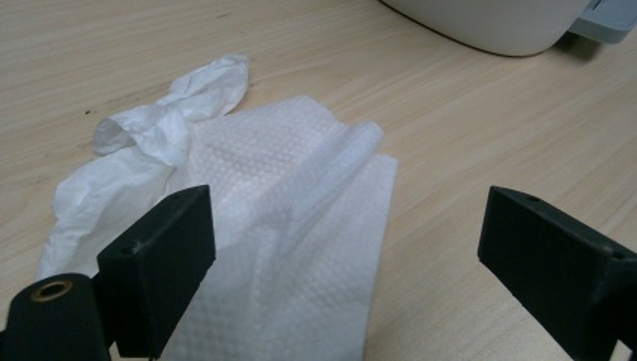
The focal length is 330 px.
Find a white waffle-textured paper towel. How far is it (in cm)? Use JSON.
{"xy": [298, 175], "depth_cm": 16.5}
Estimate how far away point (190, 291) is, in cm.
8.0
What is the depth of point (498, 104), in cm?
20.9
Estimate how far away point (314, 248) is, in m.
0.144
